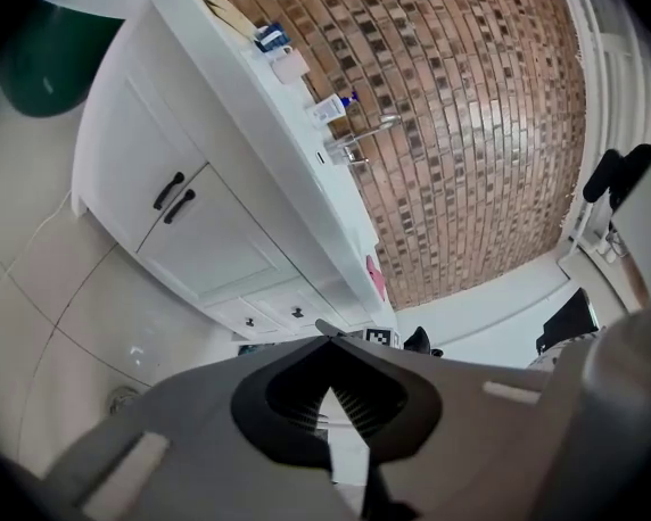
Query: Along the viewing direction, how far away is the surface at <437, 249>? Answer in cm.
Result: 99.3 centimeters
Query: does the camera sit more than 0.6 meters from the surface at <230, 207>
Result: no
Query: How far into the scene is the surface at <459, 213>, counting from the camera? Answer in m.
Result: 0.799 meters
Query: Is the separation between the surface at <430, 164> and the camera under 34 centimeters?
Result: no
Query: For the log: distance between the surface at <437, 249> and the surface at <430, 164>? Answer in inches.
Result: 22.4 inches
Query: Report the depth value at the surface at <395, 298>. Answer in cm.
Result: 138.0 centimeters
